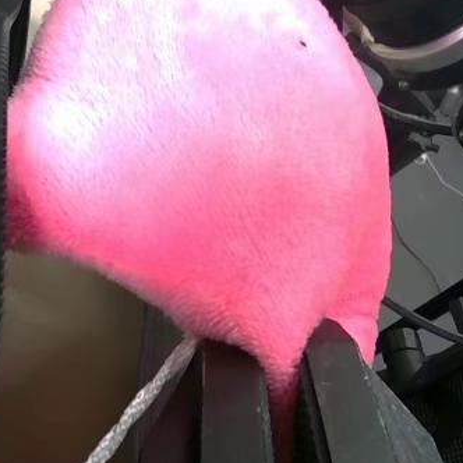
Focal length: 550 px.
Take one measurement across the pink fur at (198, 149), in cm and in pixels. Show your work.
True span: about 7.5 cm
Edges: (49, 16), (377, 308)
Apparent span = sqrt((377 - 49)^2 + (308 - 16)^2) = 439 px
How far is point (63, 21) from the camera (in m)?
0.08
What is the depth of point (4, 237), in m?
0.07
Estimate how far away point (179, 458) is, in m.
0.06
